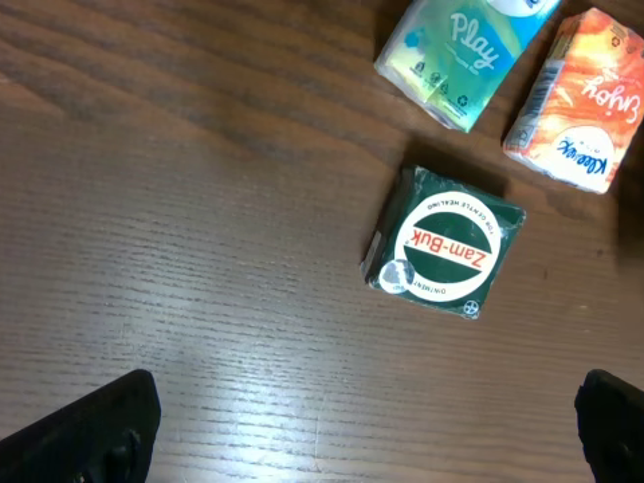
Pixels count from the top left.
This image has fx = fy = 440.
Question: Tell me, which is closer to the gripper's fingertips: the teal Play tissue pack located at column 460, row 39 or the green pack located at column 448, row 227?
a: the green pack
b: the teal Play tissue pack
Answer: a

Question: In the wrist camera image, does the green pack located at column 448, row 227 need to be moved right or left to be at the orange pack located at column 604, row 71?
a: left
b: right
Answer: b

Question: In the displayed image, does the green pack located at column 448, row 227 lie down or up relative to the orange pack located at column 604, row 71?
a: up
b: down
Answer: b

